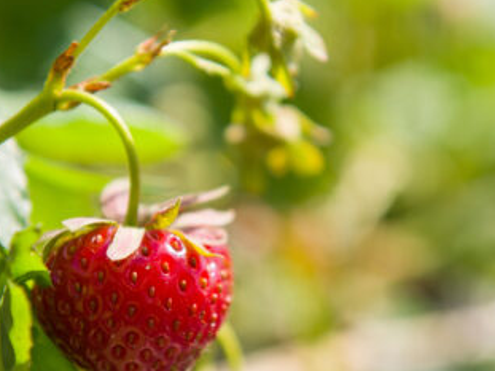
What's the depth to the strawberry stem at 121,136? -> Approximately 19.6cm.
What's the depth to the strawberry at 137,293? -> Approximately 20.8cm.
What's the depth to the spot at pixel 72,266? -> Approximately 20.7cm.
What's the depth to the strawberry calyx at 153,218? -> Approximately 21.2cm.
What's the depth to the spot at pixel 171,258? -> Approximately 20.9cm.
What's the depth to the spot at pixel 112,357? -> Approximately 20.9cm.
